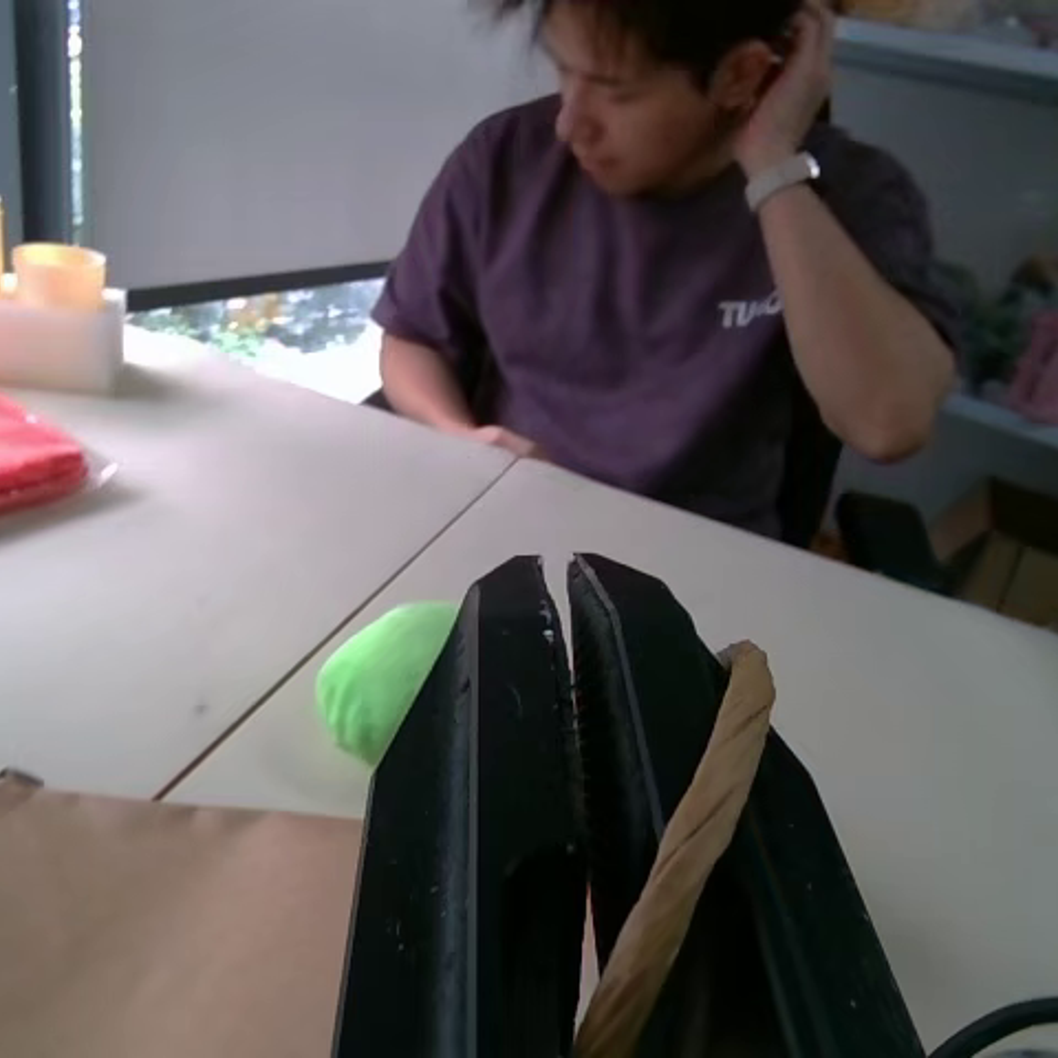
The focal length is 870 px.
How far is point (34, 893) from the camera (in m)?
0.253
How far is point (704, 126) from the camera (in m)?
0.703
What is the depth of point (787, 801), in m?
0.062
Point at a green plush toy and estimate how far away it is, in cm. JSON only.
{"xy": [371, 677], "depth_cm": 31.8}
